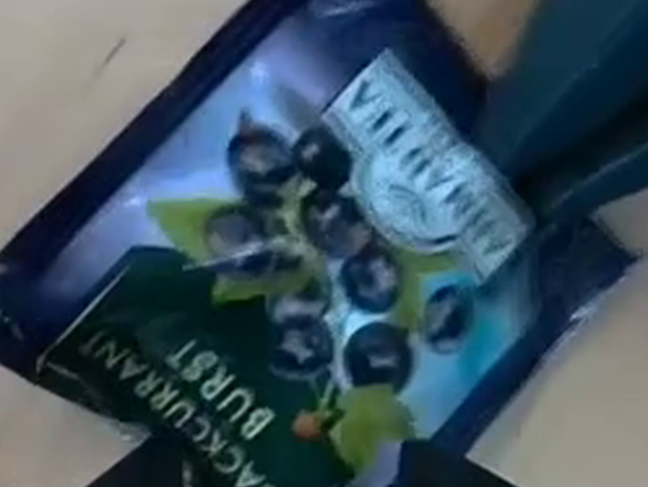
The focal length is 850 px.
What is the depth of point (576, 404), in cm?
12.6
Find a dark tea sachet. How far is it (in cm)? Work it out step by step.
Pixel: (284, 290)
Opposite edges: (153, 102), (489, 421)
Apparent size = √((489 - 153)² + (421 - 102)²) = 463 px
Real size ≈ 6.4 cm
Distance = focal length × real size / apparent size = 850 × 6.4 / 463 = 11.7 cm
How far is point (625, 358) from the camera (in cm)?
12.6
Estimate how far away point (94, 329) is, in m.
0.11
